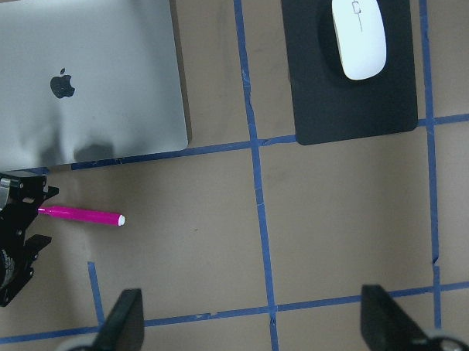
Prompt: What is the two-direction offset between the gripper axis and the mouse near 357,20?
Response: 15.3cm to the right / 20.4cm up

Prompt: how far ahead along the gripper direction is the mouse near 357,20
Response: 30.8cm

